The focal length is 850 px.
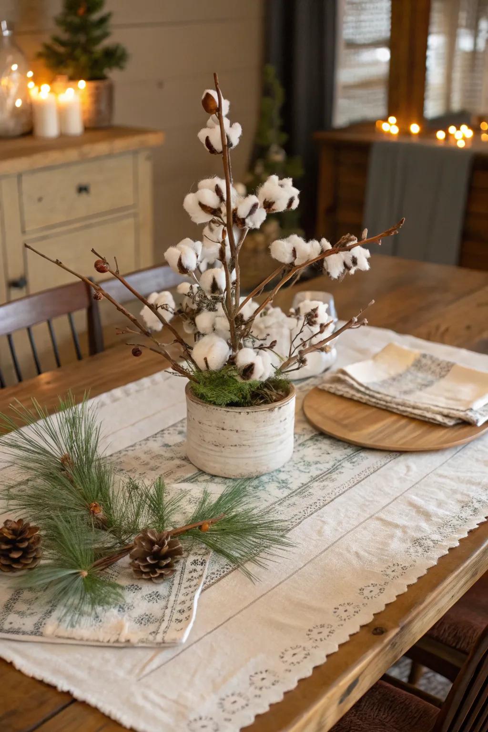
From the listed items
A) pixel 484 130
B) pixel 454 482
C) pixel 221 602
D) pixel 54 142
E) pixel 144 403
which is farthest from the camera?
pixel 484 130

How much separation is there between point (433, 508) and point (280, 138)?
3.08 meters

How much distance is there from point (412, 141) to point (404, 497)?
2745 mm

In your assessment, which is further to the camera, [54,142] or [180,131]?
[180,131]

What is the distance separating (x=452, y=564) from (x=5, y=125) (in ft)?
7.35

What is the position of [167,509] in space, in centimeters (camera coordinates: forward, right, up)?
(107, -10, -18)

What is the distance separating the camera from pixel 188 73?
3.80 metres

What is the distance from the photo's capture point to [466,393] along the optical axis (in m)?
1.42

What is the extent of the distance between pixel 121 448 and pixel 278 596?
0.43m

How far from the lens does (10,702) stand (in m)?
0.79

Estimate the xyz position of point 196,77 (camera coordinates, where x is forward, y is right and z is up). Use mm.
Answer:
(3840, -215, 1308)

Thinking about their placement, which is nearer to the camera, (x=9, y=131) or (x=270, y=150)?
(x=9, y=131)

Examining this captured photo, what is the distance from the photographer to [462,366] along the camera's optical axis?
1.49 meters

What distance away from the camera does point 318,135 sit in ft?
12.6

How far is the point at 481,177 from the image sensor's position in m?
3.42

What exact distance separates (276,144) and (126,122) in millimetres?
757

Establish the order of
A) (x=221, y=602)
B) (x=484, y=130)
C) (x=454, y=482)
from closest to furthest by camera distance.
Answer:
(x=221, y=602)
(x=454, y=482)
(x=484, y=130)

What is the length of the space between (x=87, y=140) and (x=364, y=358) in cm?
154

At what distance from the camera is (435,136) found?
3740 mm

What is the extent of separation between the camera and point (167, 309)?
45.3 inches

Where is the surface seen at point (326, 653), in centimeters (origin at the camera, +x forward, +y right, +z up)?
(85, 8, -29)

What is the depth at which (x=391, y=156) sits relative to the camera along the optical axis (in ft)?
11.7
